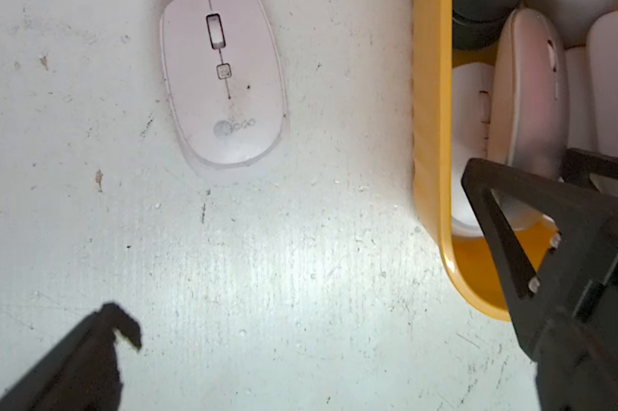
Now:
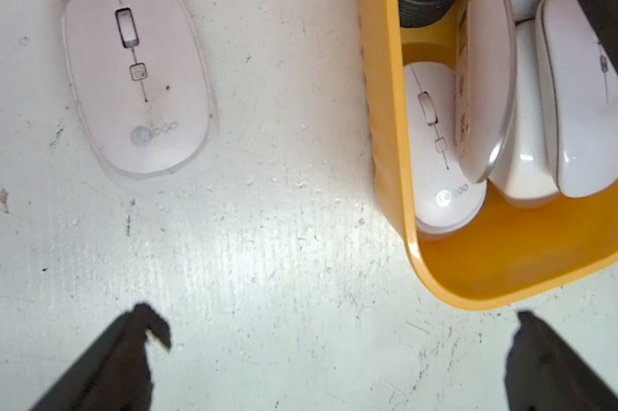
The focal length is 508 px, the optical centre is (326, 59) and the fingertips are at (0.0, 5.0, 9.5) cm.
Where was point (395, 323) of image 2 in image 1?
[446, 334]
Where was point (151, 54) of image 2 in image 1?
[236, 55]
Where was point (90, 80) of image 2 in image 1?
[181, 76]
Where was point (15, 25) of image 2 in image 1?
[119, 24]
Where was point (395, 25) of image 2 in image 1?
[448, 45]
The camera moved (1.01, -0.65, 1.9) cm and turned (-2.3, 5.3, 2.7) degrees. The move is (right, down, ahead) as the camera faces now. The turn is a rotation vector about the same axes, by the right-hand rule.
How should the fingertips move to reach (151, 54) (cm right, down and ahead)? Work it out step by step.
In image 1: (236, 55)
Lens distortion: small
Corrected for the turn = (236, 55) rotated by (2.3, -5.3, -2.7) degrees = (186, 40)
Shift in x = 186 − 151 = 35 px
Pixels from centre = 186 − 326 = -140 px
Depth = (focal length × move right − pixels from centre × move ahead) / shift = (508 × 1.01 − (-140) × 1.9) / 35 = (513.08 − (-266)) / 35 = 779.08 / 35 = 22.3 cm
Right of the camera = (x − centre x) × depth / focal length = (151 − 326) × 22.3 / 508 = -7.7 cm
Down from the camera = (y − centre y) × depth / focal length = (54 − 59) × 22.3 / 508 = -0.2 cm
From the fingertips = (right, down, depth) − fingertips = (-7.7, -0.2, 22.3) − (0.0, 5.0, 9.5) = (-7.7, -5.2, 12.8) cm
Would the fingertips close on that exact spot? no
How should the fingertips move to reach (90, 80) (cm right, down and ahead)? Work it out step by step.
In image 1: (181, 76)
Lens distortion: small
Corrected for the turn = (181, 76) rotated by (2.3, -5.3, -2.7) degrees = (129, 64)
Shift in x = 129 − 90 = 39 px
Pixels from centre = 129 − 326 = -197 px
Depth = (focal length × move right − pixels from centre × move ahead) / shift = (508 × 1.01 − (-197) × 1.9) / 39 = (513.08 − (-374.3)) / 39 = 887.38 / 39 = 22.8 cm
Right of the camera = (x − centre x) × depth / focal length = (90 − 326) × 22.8 / 508 = -10.6 cm
Down from the camera = (y − centre y) × depth / focal length = (80 − 59) × 22.8 / 508 = 0.9 cm
From the fingertips = (right, down, depth) − fingertips = (-10.6, 0.9, 22.8) − (0.0, 5.0, 9.5) = (-10.6, -4.1, 13.3) cm
Would the fingertips close on that exact spot? no
